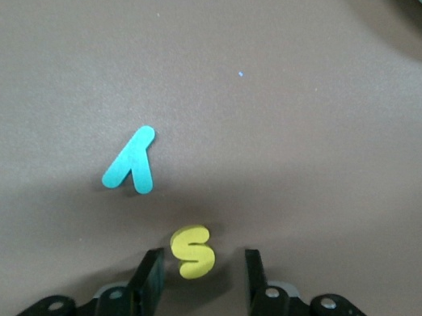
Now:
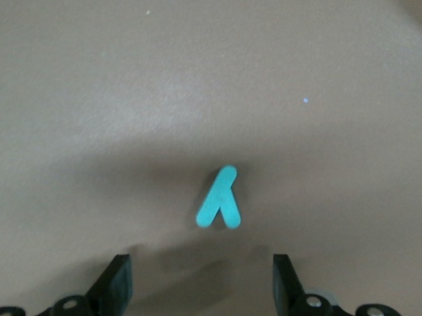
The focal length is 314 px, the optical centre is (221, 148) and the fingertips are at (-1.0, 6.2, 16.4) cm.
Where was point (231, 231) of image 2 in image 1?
[141, 197]
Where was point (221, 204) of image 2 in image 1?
[133, 166]
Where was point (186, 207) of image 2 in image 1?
[94, 165]
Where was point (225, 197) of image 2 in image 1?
[138, 159]
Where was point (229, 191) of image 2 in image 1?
[143, 154]
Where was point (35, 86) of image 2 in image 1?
out of view
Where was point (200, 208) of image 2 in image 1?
[109, 168]
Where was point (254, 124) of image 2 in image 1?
[183, 89]
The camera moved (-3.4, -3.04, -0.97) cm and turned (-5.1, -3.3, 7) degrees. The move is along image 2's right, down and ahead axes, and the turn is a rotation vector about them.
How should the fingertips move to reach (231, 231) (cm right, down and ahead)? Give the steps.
Same point in image 1: (141, 197)
Lens distortion: small
Without the rotation = (141, 197) rotated by (5.1, 3.3, -7) degrees = (165, 176)
Parallax in x = 165 - 231 = -66 px
Pixels from centre = 165 - 221 = -56 px
Depth = (focal length × move right - pixels from centre × move ahead) / parallax = (314 × (-3.4) - (-56) × (-0.97)) / (-66) = (-1067.6 - 54.32) / (-66) = -1121.92 / (-66) = 17.0 cm
Right of the camera = (x - centre x) × depth / focal length = (231 - 221) × 17.0 / 314 = 0.5 cm
Down from the camera = (y - centre y) × depth / focal length = (231 - 148) × 17.0 / 314 = 4.5 cm
From the fingertips = (right, down, depth) - fingertips = (0.5, 4.5, 17.0) - (-1.0, 6.2, 16.4) = (1.5, -1.7, 0.6) cm
Between the fingers? maybe
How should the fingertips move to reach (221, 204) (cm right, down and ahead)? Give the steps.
Same point in image 1: (133, 166)
Lens distortion: small
Without the rotation = (133, 166) rotated by (5.1, 3.3, -7) degrees = (153, 147)
Parallax in x = 153 - 221 = -68 px
Pixels from centre = 153 - 221 = -68 px
Depth = (focal length × move right - pixels from centre × move ahead) / parallax = (314 × (-3.4) - (-68) × (-0.97)) / (-68) = (-1067.6 - 65.96) / (-68) = -1133.56 / (-68) = 16.7 cm
Right of the camera = (x - centre x) × depth / focal length = (221 - 221) × 16.7 / 314 = 0.0 cm
Down from the camera = (y - centre y) × depth / focal length = (204 - 148) × 16.7 / 314 = 3.0 cm
From the fingertips = (right, down, depth) - fingertips = (0.0, 3.0, 16.7) - (-1.0, 6.2, 16.4) = (1.0, -3.2, 0.3) cm
Between the fingers? no
